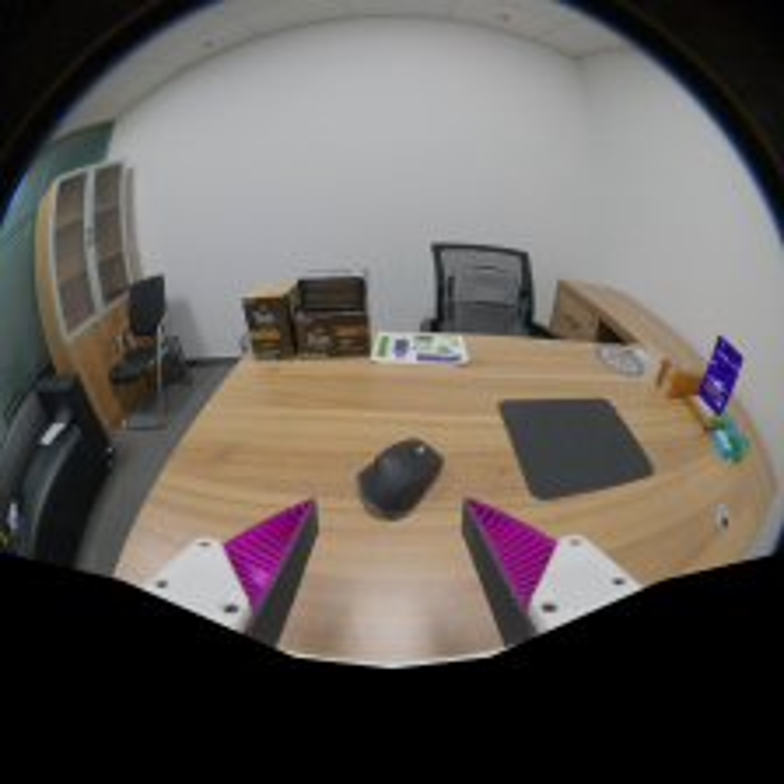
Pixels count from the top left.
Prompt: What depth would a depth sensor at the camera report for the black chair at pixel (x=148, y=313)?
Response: 141.7 centimetres

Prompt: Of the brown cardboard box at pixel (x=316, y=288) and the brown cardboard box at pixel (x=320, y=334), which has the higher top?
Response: the brown cardboard box at pixel (x=316, y=288)

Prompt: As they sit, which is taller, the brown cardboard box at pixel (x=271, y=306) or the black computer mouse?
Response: the brown cardboard box

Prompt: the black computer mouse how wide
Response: 6.5 centimetres

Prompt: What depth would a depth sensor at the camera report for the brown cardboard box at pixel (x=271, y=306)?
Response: 54.6 centimetres

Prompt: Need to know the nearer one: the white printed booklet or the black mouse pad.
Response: the black mouse pad

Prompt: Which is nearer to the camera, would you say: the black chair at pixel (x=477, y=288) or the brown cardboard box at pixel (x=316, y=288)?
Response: the brown cardboard box

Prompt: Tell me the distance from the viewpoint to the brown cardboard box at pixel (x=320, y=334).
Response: 59.2 centimetres

